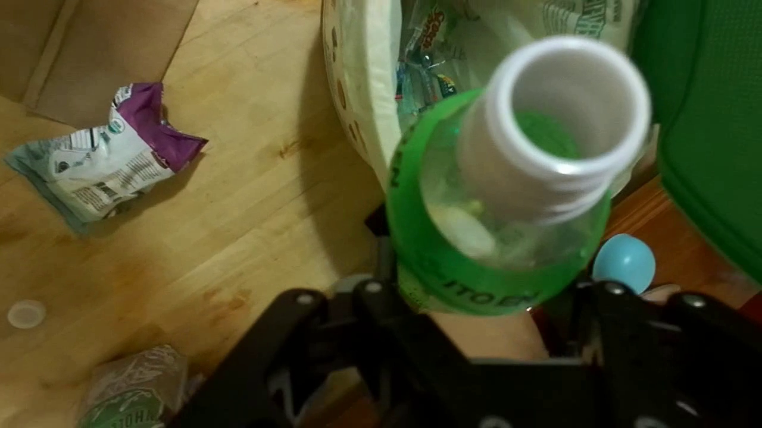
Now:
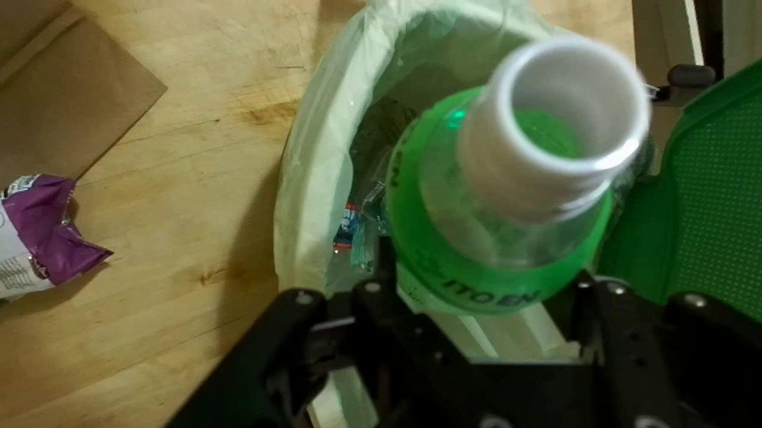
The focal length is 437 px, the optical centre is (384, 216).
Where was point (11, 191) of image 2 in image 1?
[118, 101]
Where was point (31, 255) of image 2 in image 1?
[152, 150]
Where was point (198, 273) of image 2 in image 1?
[276, 148]
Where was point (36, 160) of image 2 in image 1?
[122, 73]
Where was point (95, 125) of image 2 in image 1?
[158, 31]
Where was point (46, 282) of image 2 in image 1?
[168, 170]
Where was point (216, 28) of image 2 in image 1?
out of view
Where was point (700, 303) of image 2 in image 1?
on the gripper
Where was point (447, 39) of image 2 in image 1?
out of view
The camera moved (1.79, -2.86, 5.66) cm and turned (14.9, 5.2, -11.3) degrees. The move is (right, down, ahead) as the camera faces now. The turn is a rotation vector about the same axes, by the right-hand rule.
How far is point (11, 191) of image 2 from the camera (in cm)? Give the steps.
Match in image 1: (118, 101)
Lens distortion: small
Without the rotation = (118, 101) rotated by (-14.9, -5.2, 11.3) degrees = (93, 160)
Parallax in x = 93 − 11 = 82 px
Pixels from centre = 93 − 384 = -291 px
Depth = (focal length × move right − pixels from centre × move ahead) / parallax = (437 × 1.79 − (-291) × 5.66) / 82 = (782.23 − (-1647.06)) / 82 = 2429.29 / 82 = 29.6 cm
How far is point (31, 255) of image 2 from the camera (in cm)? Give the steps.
Match in image 1: (152, 150)
Lens distortion: small
Without the rotation = (152, 150) rotated by (-14.9, -5.2, 11.3) degrees = (111, 213)
Parallax in x = 111 − 31 = 80 px
Pixels from centre = 111 − 384 = -273 px
Depth = (focal length × move right − pixels from centre × move ahead) / parallax = (437 × 1.79 − (-273) × 5.66) / 80 = (782.23 − (-1545.18)) / 80 = 2327.41 / 80 = 29.1 cm
